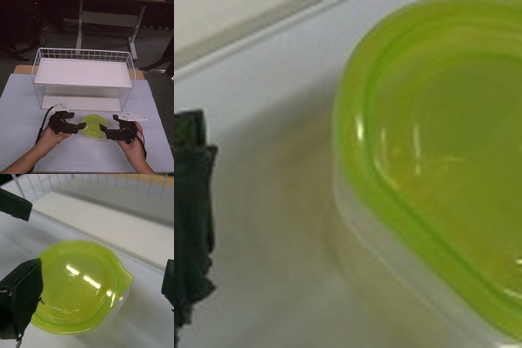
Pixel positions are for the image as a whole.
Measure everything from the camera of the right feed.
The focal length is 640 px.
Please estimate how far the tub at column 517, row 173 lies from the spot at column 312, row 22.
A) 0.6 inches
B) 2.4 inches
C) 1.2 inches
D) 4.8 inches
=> D) 4.8 inches
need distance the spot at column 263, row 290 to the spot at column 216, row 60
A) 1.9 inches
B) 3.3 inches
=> B) 3.3 inches
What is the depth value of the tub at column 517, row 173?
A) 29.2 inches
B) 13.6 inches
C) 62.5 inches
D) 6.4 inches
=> D) 6.4 inches
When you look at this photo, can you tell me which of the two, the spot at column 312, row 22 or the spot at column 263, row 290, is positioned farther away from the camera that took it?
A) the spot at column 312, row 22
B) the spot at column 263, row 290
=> A) the spot at column 312, row 22
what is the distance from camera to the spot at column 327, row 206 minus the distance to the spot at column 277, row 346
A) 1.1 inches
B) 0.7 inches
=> A) 1.1 inches
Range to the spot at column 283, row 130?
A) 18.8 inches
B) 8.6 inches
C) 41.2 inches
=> B) 8.6 inches
